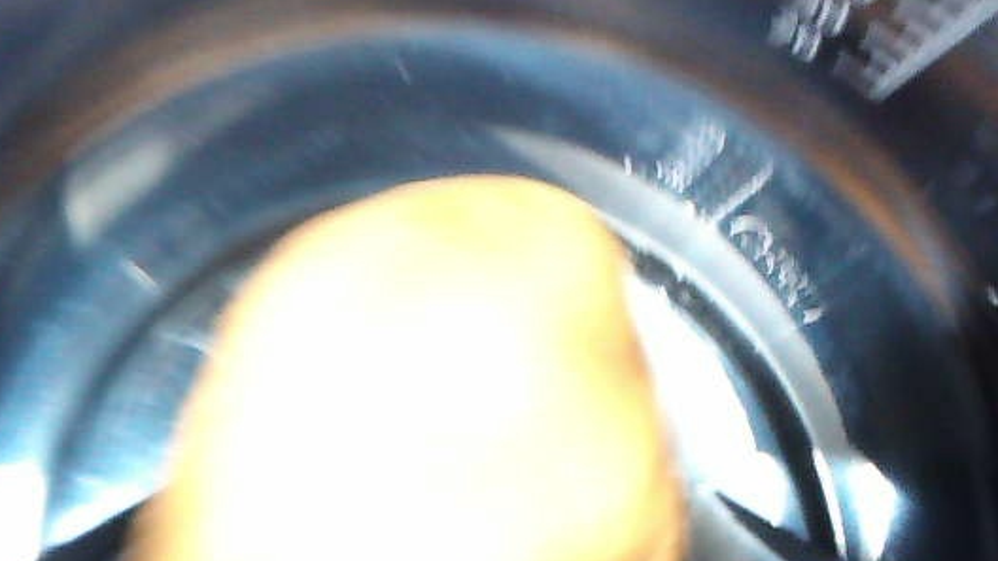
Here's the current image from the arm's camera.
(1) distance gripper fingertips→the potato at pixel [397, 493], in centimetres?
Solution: 5.3 cm
